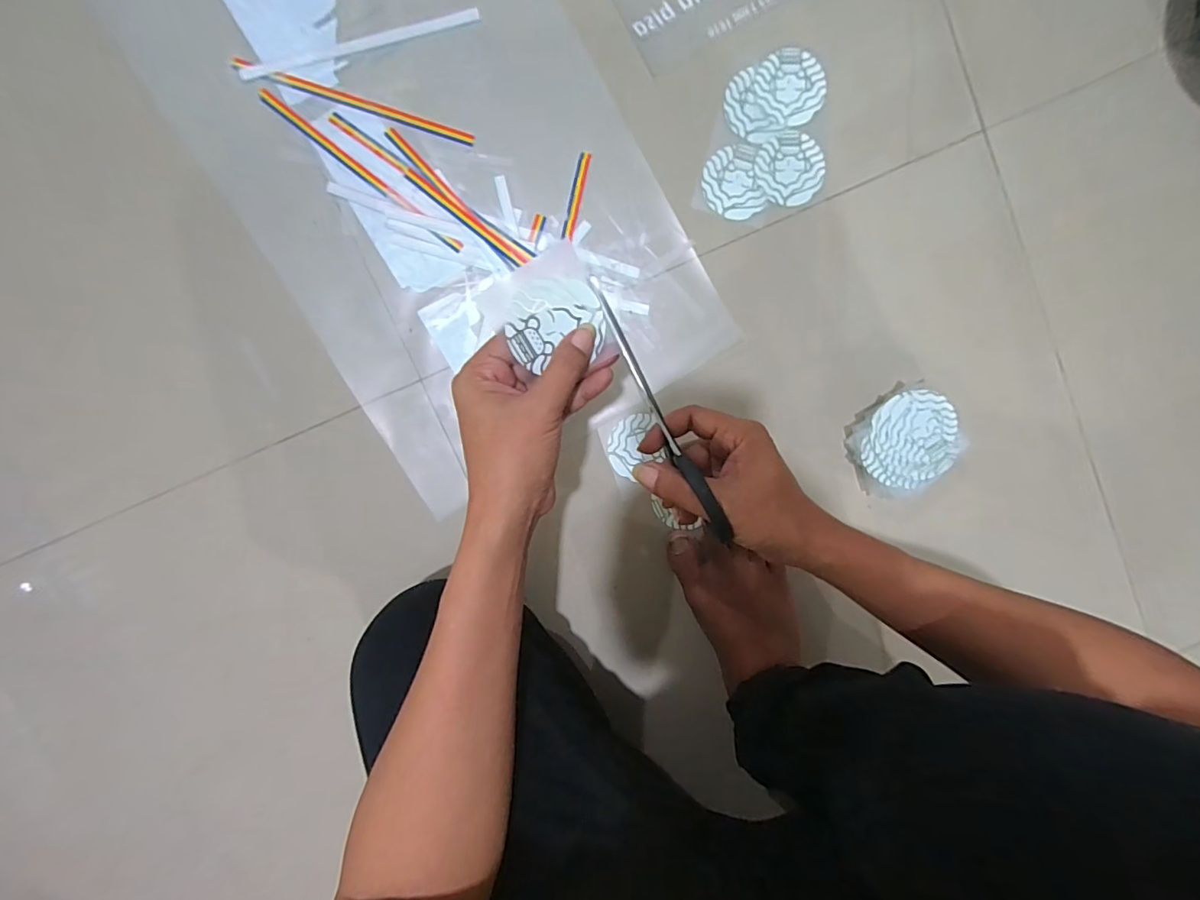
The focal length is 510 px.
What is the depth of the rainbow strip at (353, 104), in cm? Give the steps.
Endpoints: (232, 63), (475, 141)
Actual size ≈ 23.6 cm
Apparent size = √((475 − 232)² + (141 − 63)²) = 255 px
Depth = focal length × actual size / apparent size = 510 × 23.6 / 255 = 47.2 cm
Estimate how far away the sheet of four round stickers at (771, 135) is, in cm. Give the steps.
Endpoints: (787, 47), (785, 208)
Actual size ≈ 15.5 cm
Apparent size = √((787 − 785)² + (208 − 47)²) = 161 px
Depth = focal length × actual size / apparent size = 510 × 15.5 / 161 = 49.1 cm
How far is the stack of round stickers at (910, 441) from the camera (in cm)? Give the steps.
Endpoints: (859, 444), (963, 444)
Actual size ≈ 10.4 cm
Apparent size = 963 − 859 = 104 px
Depth = focal length × actual size / apparent size = 510 × 10.4 / 104 = 51.0 cm
